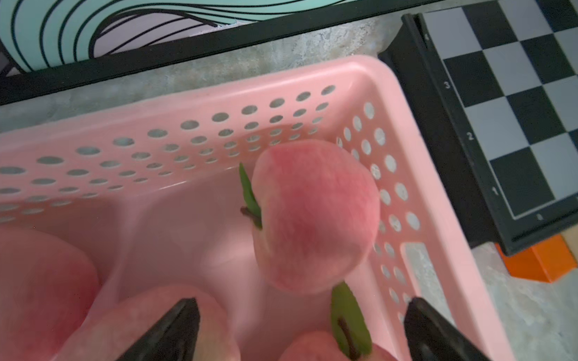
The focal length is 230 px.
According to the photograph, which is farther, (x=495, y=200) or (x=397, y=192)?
(x=495, y=200)

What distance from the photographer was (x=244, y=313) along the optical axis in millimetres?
167

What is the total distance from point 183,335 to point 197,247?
9.4 cm

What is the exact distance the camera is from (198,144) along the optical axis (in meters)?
0.140

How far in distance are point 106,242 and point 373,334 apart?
0.197 meters

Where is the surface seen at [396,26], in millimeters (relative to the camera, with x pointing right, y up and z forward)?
(114, 152, 238)

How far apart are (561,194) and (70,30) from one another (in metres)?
0.385

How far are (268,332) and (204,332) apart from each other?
0.066 meters

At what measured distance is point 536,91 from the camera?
17.5cm

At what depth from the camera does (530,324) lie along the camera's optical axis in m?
0.180

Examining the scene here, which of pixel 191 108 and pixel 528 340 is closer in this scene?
pixel 191 108

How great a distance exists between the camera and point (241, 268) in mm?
174

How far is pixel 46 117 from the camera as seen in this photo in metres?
0.185

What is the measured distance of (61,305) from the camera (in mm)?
123

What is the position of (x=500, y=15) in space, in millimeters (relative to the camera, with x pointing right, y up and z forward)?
(179, 131, 187)

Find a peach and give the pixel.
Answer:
[313, 216]

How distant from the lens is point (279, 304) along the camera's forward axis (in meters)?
0.168

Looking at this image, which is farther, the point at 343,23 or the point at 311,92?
the point at 343,23
